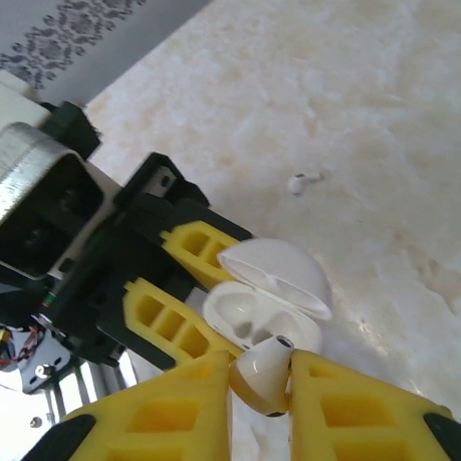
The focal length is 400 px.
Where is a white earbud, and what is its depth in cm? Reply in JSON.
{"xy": [268, 369], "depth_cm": 8.4}
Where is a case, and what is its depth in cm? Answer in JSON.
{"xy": [261, 315], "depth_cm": 14.4}
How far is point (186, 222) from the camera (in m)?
0.17
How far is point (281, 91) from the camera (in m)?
0.46
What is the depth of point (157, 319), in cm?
15.6
